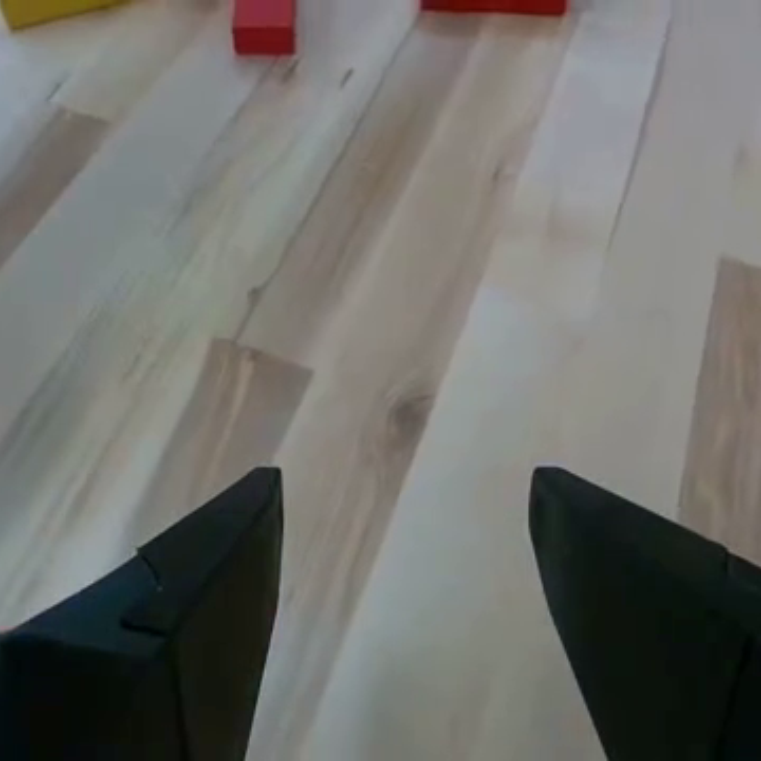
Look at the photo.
how far left or right do the fingers have to go to be in line with the red block at (256, 41)

Left by 51 millimetres

Tell me the distance between the camera and the red block at (256, 41).

328 millimetres

